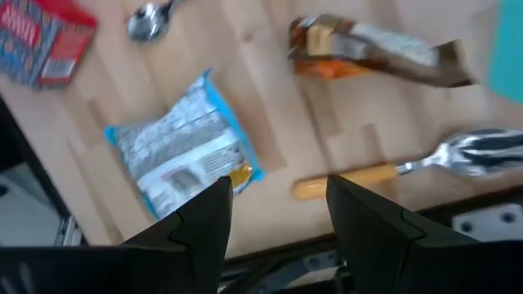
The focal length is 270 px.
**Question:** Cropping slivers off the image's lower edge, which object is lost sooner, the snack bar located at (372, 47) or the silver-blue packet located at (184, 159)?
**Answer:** The silver-blue packet

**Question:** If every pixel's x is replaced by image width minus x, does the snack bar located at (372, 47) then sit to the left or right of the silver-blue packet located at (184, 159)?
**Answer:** Left

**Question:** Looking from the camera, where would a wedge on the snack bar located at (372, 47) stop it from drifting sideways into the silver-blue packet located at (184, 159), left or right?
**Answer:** Left

